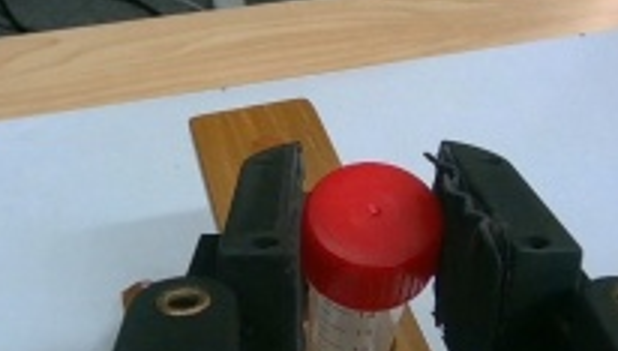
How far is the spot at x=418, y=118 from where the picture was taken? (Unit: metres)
Approx. 0.308 m.
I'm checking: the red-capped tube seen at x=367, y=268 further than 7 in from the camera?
Nope.
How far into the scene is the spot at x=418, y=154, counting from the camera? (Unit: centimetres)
Approx. 29.1 cm.
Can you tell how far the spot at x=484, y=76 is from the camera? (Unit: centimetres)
Approx. 33.0 cm.
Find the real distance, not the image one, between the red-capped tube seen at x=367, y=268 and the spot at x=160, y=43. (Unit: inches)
Approx. 12.6 in.
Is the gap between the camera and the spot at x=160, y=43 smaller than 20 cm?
Nope.
